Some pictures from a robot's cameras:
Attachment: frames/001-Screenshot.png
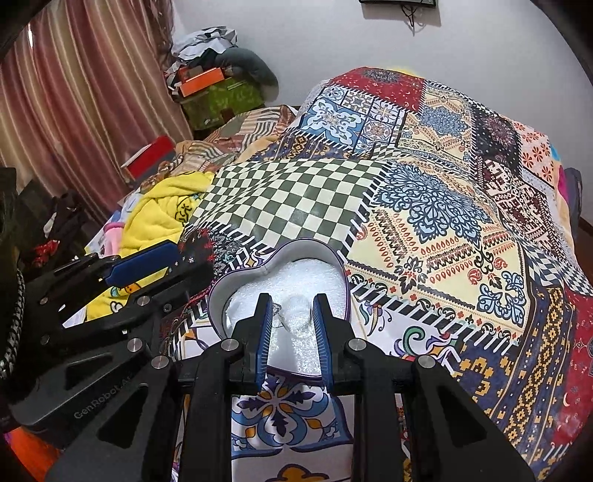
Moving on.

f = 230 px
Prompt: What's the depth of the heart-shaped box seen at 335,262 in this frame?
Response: Around 6.2 inches

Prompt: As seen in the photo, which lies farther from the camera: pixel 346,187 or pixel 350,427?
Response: Pixel 346,187

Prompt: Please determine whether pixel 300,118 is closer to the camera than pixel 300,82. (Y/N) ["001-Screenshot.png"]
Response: Y

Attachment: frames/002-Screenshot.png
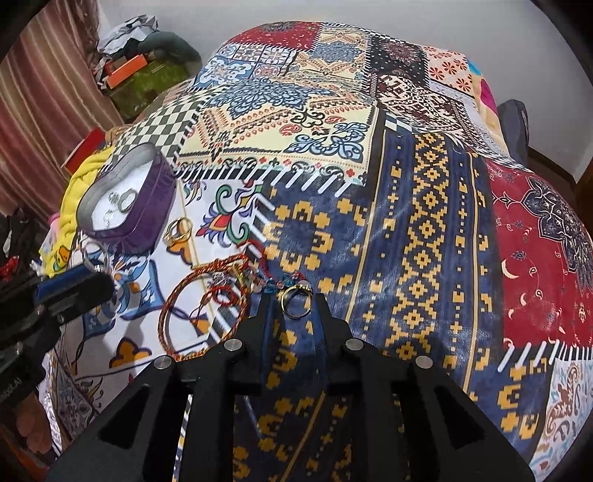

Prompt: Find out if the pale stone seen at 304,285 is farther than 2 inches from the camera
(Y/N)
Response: Y

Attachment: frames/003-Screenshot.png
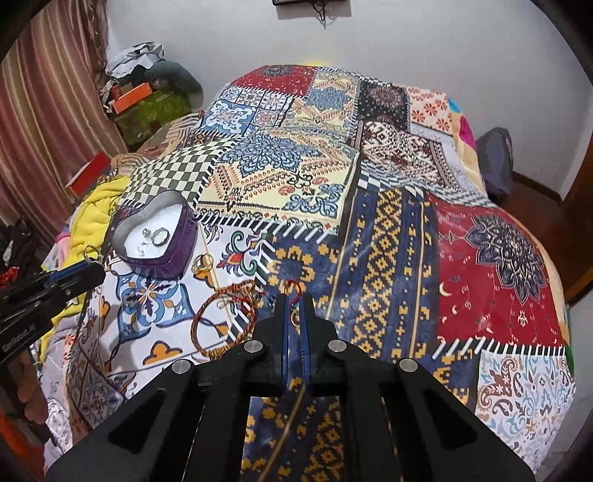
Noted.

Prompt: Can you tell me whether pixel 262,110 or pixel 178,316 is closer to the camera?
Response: Pixel 178,316

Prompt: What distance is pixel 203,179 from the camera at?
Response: Around 10.6 inches

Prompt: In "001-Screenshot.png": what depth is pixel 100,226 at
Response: Around 50.5 inches

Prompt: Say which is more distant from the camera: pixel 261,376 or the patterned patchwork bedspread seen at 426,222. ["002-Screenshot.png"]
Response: The patterned patchwork bedspread seen at 426,222

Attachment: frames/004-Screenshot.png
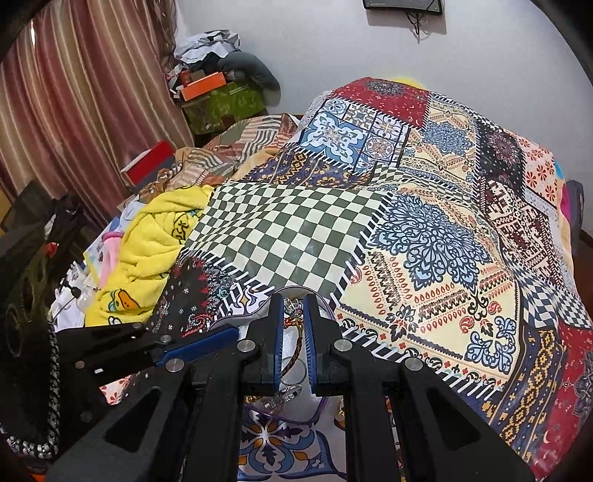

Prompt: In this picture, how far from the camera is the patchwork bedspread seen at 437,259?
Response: Around 6.5 inches

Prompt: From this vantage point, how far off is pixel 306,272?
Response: Around 8.1 inches

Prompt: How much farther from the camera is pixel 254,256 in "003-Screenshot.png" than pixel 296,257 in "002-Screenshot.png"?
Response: 3.0 inches

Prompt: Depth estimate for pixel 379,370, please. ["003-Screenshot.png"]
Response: Around 2.6 inches

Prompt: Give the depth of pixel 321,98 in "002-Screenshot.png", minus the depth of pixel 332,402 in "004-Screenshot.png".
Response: 1.3 inches

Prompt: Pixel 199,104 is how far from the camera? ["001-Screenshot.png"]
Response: Around 48.8 inches

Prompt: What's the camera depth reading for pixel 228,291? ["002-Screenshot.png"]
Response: Around 5.0 inches

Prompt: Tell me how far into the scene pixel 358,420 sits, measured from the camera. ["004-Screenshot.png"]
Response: Around 1.8 inches

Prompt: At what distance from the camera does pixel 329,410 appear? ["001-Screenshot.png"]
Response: Around 4.8 inches

